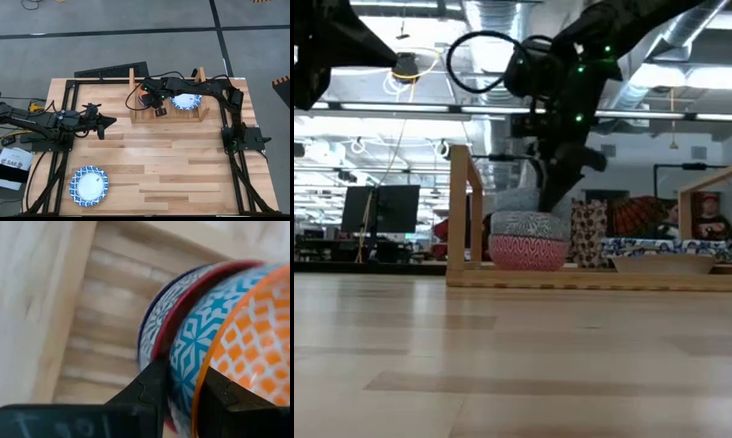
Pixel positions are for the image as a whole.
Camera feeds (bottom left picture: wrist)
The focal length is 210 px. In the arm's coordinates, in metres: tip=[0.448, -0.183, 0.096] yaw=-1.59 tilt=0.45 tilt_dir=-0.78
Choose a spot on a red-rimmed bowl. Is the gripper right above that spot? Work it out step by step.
Red-rimmed bowl: pixel (170, 313)
Spot straight below the gripper: (140, 345)
Error right in the image ≈ -0.008 m (measured in the arm's xy plane; from this camera angle, the point appears right of the landing spot)
Error up in the image ≈ 0.026 m
Image right, in the arm's axes = (cos(yaw), sin(yaw)) = (cos(-1.59), sin(-1.59)) = (-0.019, -1.000)
Image up, in the arm's axes = (-sin(yaw), cos(yaw)) = (1.000, -0.019)
Move = error right × image right + error up × image up = -0.008 × (-0.019, -1.000) + 0.026 × (1.000, -0.019) = (0.026, 0.008) m
Target = tip + move = (0.448, -0.183) + (0.026, 0.008) = (0.474, -0.175) m
Length of the move = √(0.026² + 0.008²) = 0.027 m
Lined up (within 0.02 m)? 0.027 ≥ 0.02, so no
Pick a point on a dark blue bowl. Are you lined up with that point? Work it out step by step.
Dark blue bowl: pixel (146, 331)
Spot straight below the gripper: (140, 345)
Error right in the image ≈ -0.015 m (measured in the arm's xy plane; from this camera angle, the point appears right of the landing spot)
Error up in the image ≈ 0.017 m
Image right, in the arm's axes = (cos(yaw), sin(yaw)) = (cos(-1.59), sin(-1.59)) = (-0.019, -1.000)
Image up, in the arm's axes = (-sin(yaw), cos(yaw)) = (1.000, -0.019)
Move = error right × image right + error up × image up = -0.015 × (-0.019, -1.000) + 0.017 × (1.000, -0.019) = (0.017, 0.015) m
Target = tip + move = (0.448, -0.183) + (0.017, 0.015) = (0.465, -0.168) m
Length of the move = √(0.017² + 0.015²) = 0.023 m
Lined up (within 0.02 m)? 0.023 ≥ 0.02, so no
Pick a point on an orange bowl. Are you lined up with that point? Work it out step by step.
Orange bowl: pixel (275, 340)
Spot straight below the gripper: (140, 345)
Error right in the image ≈ 0.072 m
Error up in the image ≈ 0.009 m
Image right, in the arm's axes = (cos(yaw), sin(yaw)) = (cos(-1.59), sin(-1.59)) = (-0.019, -1.000)
Image up, in the arm's axes = (-sin(yaw), cos(yaw)) = (1.000, -0.019)
Move = error right × image right + error up × image up = 0.072 × (-0.019, -1.000) + 0.009 × (1.000, -0.019) = (0.008, -0.072) m
Target = tip + move = (0.448, -0.183) + (0.008, -0.072) = (0.456, -0.255) m
Length of the move = √(0.008² + (-0.072)²) = 0.072 m
Lined up (within 0.02 m)? 0.072 ≥ 0.02, so no
